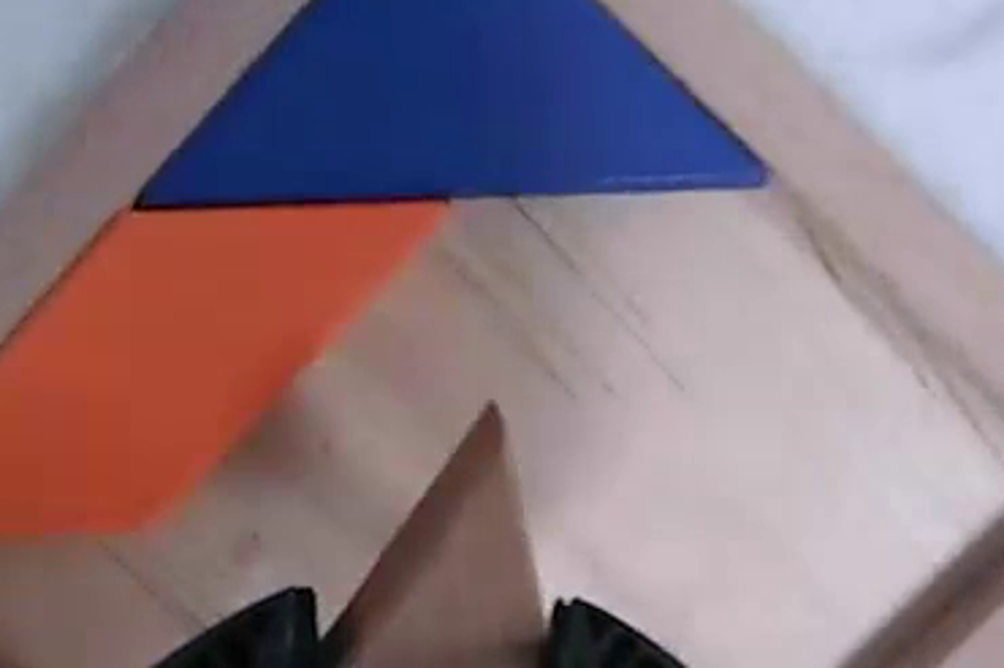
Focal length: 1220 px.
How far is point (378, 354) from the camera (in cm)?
13.9
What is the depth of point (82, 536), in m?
0.14
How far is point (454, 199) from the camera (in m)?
0.13
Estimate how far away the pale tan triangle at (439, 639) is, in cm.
11.7
